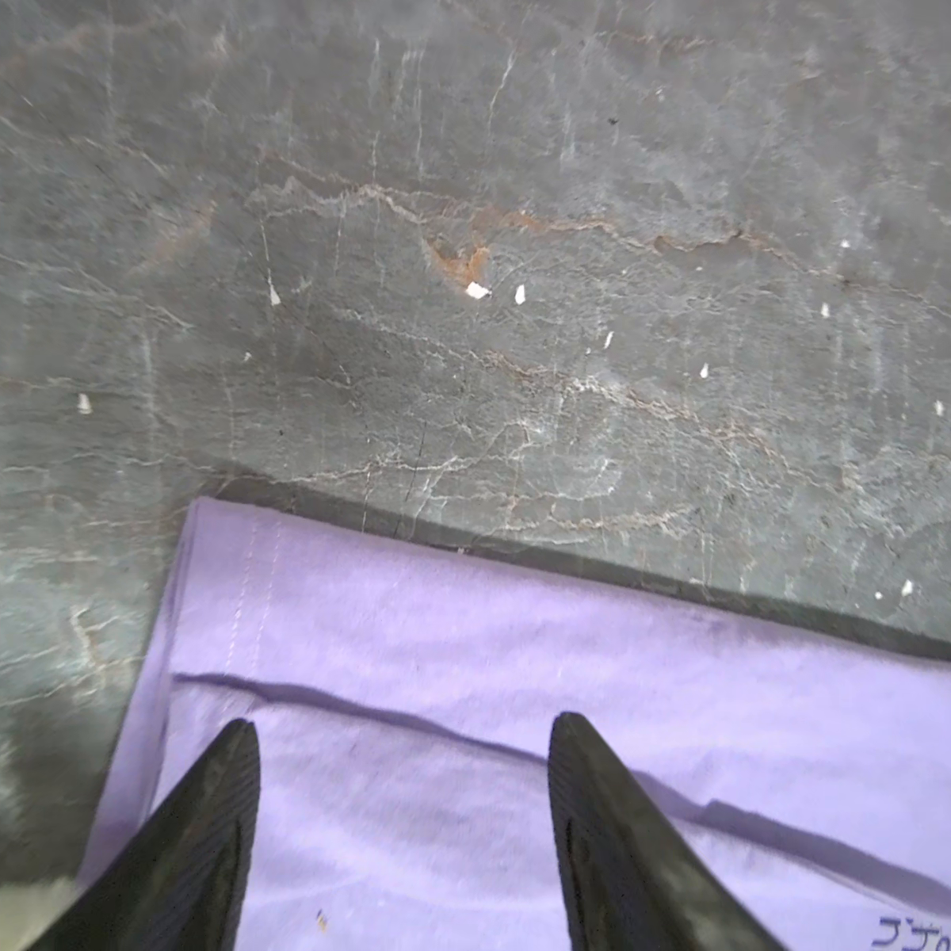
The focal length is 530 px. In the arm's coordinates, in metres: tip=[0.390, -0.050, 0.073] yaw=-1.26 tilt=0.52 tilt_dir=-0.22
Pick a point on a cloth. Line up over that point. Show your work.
Cloth: at (900, 800)
Where the gripper would land: (347, 649)
Offset right in the picture ~ 0.232 m
Offset up in the picture ~ -0.086 m
Picture right, in the arm's axes = (cos(yaw), sin(yaw)) = (cos(-1.26), sin(-1.26)) = (0.306, -0.952)
Picture up, in the arm's axes = (-sin(yaw), cos(yaw)) = (0.952, 0.306)
Move = offset right * picture right + offset up * picture up = 0.232 * (0.306, -0.952) + (-0.086) * (0.952, 0.306) = (-0.011, -0.247) m
Target = tip + move = (0.390, -0.050) + (-0.011, -0.247) = (0.379, -0.297) m
Length of the move = sqrt((-0.011)**2 + (-0.247)**2) = 0.247 m
Lined up already (within 0.02 m)? 0.247 >= 0.02, so no
